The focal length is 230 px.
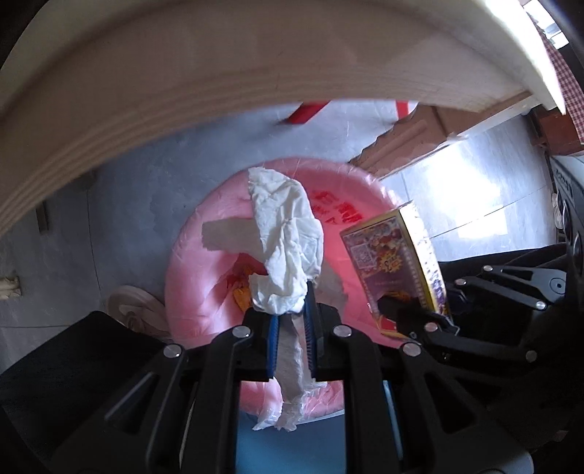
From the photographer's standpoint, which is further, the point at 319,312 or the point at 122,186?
the point at 122,186

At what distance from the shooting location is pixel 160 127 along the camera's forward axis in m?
0.08

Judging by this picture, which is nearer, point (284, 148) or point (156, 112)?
point (156, 112)

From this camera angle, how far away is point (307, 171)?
194mm

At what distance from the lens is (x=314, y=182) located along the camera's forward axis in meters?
0.22

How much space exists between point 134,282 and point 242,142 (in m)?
0.39

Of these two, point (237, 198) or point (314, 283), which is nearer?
point (314, 283)

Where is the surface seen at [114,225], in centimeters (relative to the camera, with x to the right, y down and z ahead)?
(-39.8, -2.1, 38.8)

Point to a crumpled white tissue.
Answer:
[287,252]

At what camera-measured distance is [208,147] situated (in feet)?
1.44

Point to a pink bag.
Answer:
[204, 255]

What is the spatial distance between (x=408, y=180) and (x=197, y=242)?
545 mm

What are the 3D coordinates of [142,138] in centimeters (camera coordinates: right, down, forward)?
(-7.4, -4.7, 8.5)

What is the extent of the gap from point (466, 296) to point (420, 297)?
0.04 meters

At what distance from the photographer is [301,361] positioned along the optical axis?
0.11m

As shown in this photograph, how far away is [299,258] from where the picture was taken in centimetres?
9.9

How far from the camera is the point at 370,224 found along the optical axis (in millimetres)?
133

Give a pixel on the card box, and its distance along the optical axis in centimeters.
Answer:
[398,266], 12.3 centimeters

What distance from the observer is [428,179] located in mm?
545

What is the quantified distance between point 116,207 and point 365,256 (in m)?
0.52
